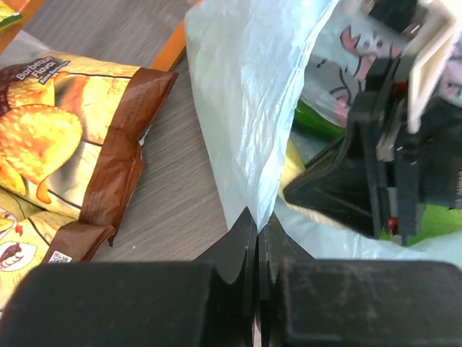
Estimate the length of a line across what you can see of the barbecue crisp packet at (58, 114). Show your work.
Physical span: about 13.9 cm
Edge pixels: (27, 199), (81, 56)
Span in pixels = sqrt((81 - 27)^2 + (199 - 56)^2) = 153 px
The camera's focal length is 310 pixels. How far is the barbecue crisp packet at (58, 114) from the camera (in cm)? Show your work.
Distance = focal length * physical span / span in pixels = 310 * 13.9 / 153 = 28.2 cm
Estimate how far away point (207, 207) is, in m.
0.348
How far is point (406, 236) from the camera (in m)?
0.190
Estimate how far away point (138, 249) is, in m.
0.334
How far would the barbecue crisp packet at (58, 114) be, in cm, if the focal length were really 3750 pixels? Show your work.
Distance = focal length * physical span / span in pixels = 3750 * 13.9 / 153 = 340.7 cm
